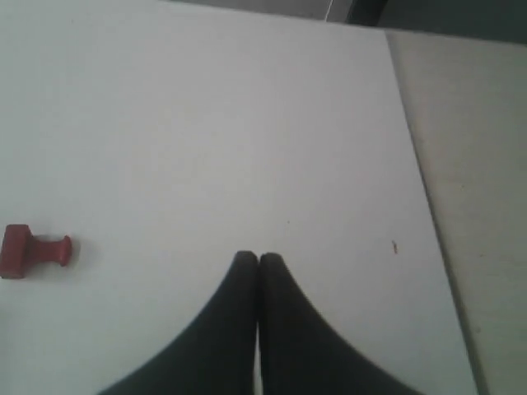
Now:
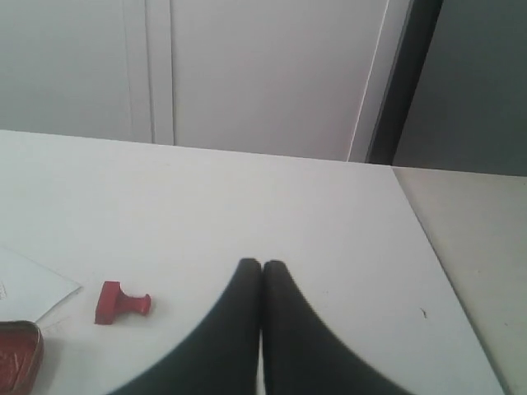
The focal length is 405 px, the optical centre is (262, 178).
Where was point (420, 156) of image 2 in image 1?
[412, 17]
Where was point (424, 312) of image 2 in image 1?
[395, 244]
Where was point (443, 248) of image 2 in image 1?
[425, 158]
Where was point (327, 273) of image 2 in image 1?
[288, 197]
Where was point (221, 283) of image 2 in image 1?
[161, 216]
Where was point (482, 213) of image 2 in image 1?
[474, 108]
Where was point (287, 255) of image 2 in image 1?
[243, 174]
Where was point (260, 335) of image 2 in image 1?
on the gripper
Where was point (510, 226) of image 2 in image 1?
[503, 126]
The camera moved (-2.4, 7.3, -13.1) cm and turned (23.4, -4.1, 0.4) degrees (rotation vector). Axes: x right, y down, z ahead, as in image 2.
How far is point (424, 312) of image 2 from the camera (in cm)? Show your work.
Match in image 1: (395, 244)
Lens distortion: small
Without the rotation = (395, 244) rotated by (-23.4, 4.1, -0.4) degrees = (456, 442)
Shift in y = 442 - 312 = 130 px
Pixels from centre = 442 - 178 = 264 px
Depth = (focal length × move down - pixels from centre × move ahead) / shift = (405 × 7.3 - 264 × (-13.1)) / 130 = (2956.5 - (-3458.4)) / 130 = 6414.9 / 130 = 49.3 cm
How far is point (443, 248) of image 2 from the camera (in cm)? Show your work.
Match in image 1: (425, 158)
Lens distortion: small
Without the rotation = (425, 158) rotated by (-23.4, 4.1, -0.4) degrees = (473, 331)
Shift in y = 331 - 248 = 83 px
Pixels from centre = 331 - 178 = 153 px
Depth = (focal length × move down - pixels from centre × move ahead) / shift = (405 × 7.3 - 153 × (-13.1)) / 83 = (2956.5 - (-2004.3)) / 83 = 4960.8 / 83 = 59.8 cm
